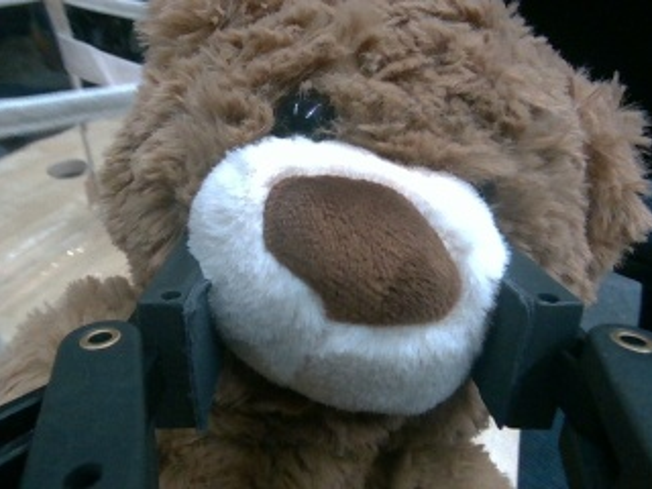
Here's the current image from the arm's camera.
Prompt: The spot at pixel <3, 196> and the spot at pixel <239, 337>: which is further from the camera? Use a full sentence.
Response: Given the spot at pixel <3, 196> and the spot at pixel <239, 337>, the farther one from the lens is the spot at pixel <3, 196>.

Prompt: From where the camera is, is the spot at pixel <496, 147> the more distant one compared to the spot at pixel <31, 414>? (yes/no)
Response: Yes

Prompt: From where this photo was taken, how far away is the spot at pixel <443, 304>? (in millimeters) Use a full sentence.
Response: In this image, the depth of the spot at pixel <443, 304> is roughly 79 mm.

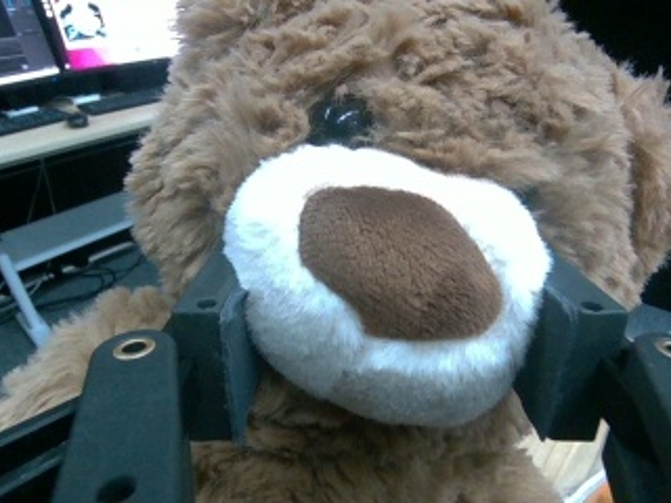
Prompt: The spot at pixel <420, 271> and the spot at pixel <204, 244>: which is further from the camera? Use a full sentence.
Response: Given the spot at pixel <420, 271> and the spot at pixel <204, 244>, the farther one from the lens is the spot at pixel <204, 244>.

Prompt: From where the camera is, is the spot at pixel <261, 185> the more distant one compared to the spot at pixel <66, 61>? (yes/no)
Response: No

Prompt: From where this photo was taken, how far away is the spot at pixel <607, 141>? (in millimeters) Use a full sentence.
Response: In this image, the depth of the spot at pixel <607, 141> is roughly 97 mm.

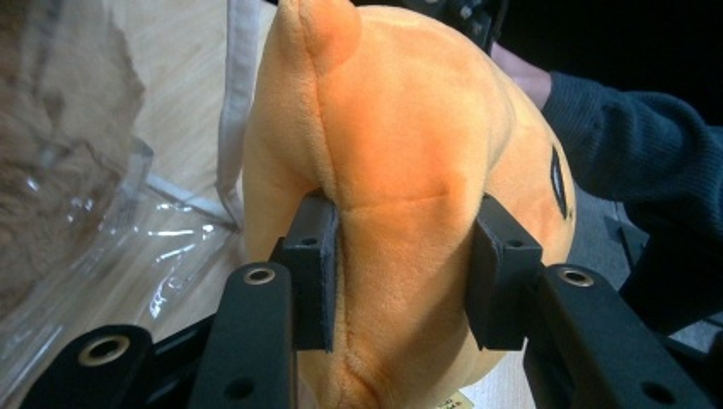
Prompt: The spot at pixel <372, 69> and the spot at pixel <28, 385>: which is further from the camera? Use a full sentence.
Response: Given the spot at pixel <372, 69> and the spot at pixel <28, 385>, the farther one from the lens is the spot at pixel <28, 385>.

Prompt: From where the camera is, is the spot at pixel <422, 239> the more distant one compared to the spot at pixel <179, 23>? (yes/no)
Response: No

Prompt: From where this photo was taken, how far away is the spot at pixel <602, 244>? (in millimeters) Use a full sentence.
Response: In this image, the depth of the spot at pixel <602, 244> is roughly 1310 mm.

